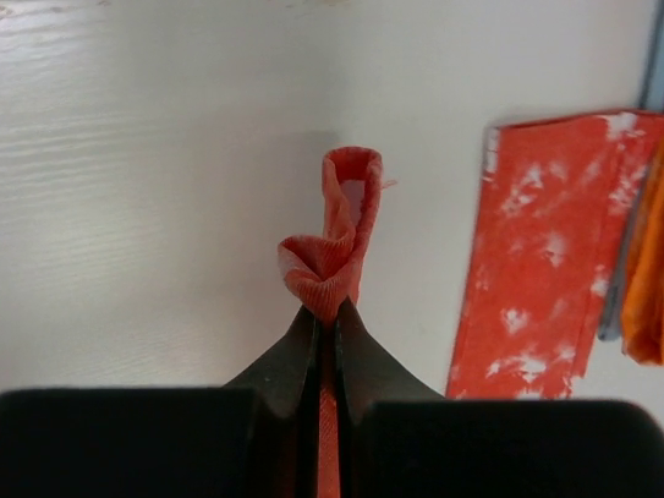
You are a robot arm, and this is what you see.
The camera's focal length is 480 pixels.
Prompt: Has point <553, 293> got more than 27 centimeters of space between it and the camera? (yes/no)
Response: Yes

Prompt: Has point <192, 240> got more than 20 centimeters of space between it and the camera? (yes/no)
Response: Yes

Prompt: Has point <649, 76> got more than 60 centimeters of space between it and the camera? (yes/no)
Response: No

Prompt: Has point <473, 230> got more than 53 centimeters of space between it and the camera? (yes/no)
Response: No

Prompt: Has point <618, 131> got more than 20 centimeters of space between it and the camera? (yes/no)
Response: Yes

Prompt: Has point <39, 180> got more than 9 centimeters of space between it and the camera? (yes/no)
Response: Yes

